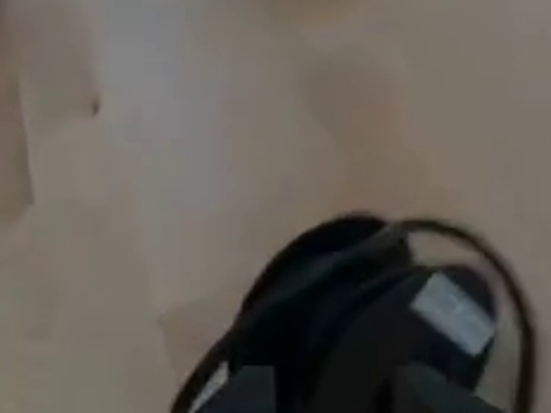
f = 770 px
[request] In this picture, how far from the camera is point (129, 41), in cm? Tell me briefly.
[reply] Measured from the camera, point (129, 41) is 39.1 centimeters away.
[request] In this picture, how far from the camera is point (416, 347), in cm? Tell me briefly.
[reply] Measured from the camera, point (416, 347) is 19.1 centimeters away.
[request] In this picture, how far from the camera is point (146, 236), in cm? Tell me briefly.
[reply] Measured from the camera, point (146, 236) is 30.6 centimeters away.
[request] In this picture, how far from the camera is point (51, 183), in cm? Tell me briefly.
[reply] Measured from the camera, point (51, 183) is 34.5 centimeters away.
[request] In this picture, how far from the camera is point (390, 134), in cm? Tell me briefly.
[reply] Measured from the camera, point (390, 134) is 29.6 centimeters away.
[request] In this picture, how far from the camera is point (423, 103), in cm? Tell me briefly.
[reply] Measured from the camera, point (423, 103) is 30.1 centimeters away.
